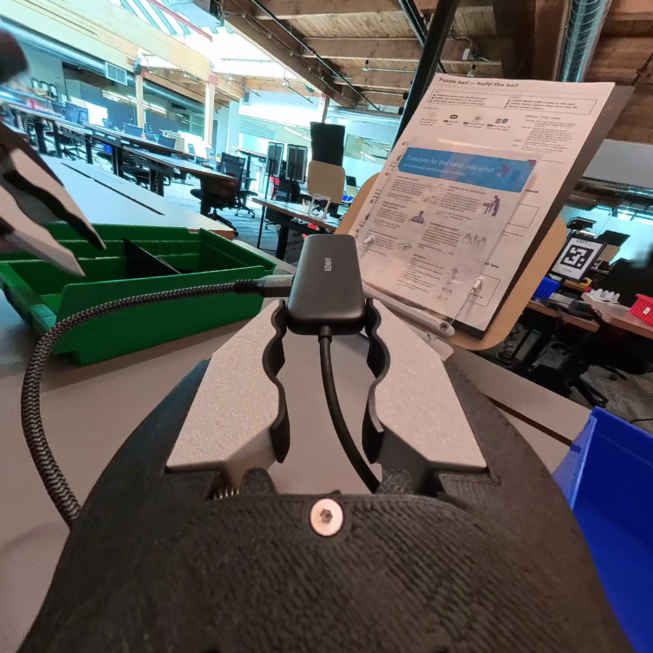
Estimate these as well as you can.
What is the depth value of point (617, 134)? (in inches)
191.8 in or so.

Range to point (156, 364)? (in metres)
Roughly 0.333 m from the viewpoint.

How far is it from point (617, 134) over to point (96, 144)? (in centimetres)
Roughly 886.4 cm in a straight line.

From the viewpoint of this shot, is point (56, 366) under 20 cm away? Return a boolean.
false

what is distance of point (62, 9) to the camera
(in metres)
I'd say 4.246 m.

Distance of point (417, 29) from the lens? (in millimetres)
Maybe 3589 mm.

